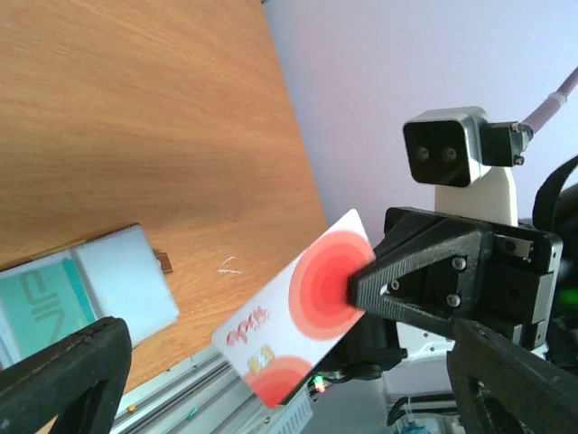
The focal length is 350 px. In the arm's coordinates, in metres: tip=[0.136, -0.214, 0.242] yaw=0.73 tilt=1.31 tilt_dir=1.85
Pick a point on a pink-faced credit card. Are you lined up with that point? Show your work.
Pink-faced credit card: at (285, 329)
Where the gripper would land, going straight down: left of the image
Error right in the image ≈ 0.048 m
Error up in the image ≈ 0.020 m
Image right, in the arm's axes = (cos(yaw), sin(yaw)) = (cos(0.73), sin(0.73)) = (0.745, 0.667)
Image up, in the arm's axes = (-sin(yaw), cos(yaw)) = (-0.667, 0.745)
Move = error right * image right + error up * image up = 0.048 * (0.745, 0.667) + 0.020 * (-0.667, 0.745) = (0.022, 0.047) m
Goal = tip + move = (0.136, -0.214) + (0.022, 0.047) = (0.158, -0.167) m
Length of the move = sqrt(0.022^2 + 0.047^2) = 0.052 m
Lined up (within 0.02 m)? 0.052 >= 0.02, so no
